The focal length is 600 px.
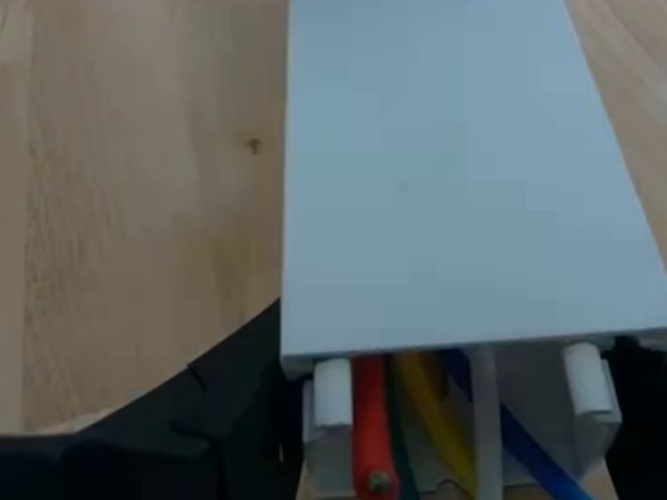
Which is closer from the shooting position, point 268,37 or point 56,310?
point 56,310

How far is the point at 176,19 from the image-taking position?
0.183 metres

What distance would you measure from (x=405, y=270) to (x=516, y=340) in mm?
16

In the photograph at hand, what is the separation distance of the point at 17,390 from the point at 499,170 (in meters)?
0.101

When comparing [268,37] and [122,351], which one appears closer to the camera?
[122,351]

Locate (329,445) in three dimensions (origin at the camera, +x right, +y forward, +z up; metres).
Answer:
(0.000, 0.076, -0.024)

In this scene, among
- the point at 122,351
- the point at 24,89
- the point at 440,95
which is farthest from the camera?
the point at 24,89

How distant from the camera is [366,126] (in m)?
0.091

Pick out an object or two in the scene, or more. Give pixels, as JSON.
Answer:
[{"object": "cables", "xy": [448, 438]}]

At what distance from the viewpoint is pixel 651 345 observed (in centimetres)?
7.5

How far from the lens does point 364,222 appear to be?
0.082 metres

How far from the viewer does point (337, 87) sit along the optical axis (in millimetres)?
96

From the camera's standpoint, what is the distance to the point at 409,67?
0.317 ft

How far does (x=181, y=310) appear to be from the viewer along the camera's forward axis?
0.424ft

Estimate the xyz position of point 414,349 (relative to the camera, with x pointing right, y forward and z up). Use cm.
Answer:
(1.0, 7.3, -1.2)

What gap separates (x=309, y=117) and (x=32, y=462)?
0.066 m

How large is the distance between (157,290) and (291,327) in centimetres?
6.5

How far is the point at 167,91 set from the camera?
166 millimetres
